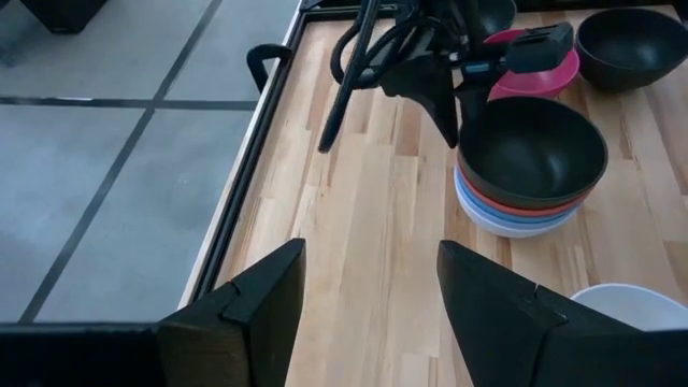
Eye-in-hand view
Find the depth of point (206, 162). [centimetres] Point (206, 162) sits about 181.6 centimetres away.
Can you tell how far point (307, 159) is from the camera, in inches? Its depth is about 23.6 inches.
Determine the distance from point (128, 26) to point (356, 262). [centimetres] Best guess: 318.0 centimetres.
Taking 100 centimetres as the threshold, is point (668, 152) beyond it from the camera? no
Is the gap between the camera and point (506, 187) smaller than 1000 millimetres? yes
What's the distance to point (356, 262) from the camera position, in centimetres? Approximately 49.0 centimetres.
